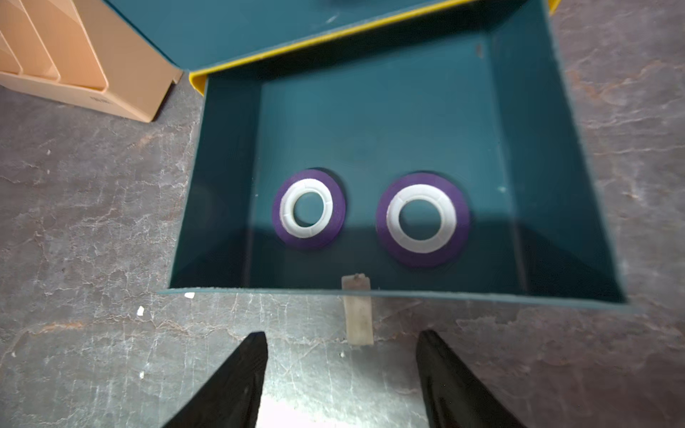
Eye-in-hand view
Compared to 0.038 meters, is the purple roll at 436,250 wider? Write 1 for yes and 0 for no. 1
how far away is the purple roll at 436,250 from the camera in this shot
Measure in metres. 0.143 meters.
